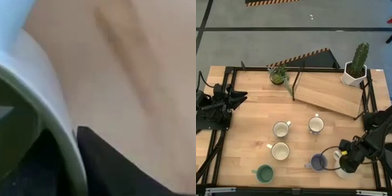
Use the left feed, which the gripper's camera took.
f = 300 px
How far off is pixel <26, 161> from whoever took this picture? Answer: 2.9 inches
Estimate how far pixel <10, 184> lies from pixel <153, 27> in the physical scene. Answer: 4.9 inches
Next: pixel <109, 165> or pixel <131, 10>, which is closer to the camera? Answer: pixel <109, 165>
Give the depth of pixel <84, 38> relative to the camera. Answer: 6.6 inches
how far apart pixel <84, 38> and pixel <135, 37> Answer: 1.1 inches
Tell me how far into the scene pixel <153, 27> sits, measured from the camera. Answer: 6.5 inches
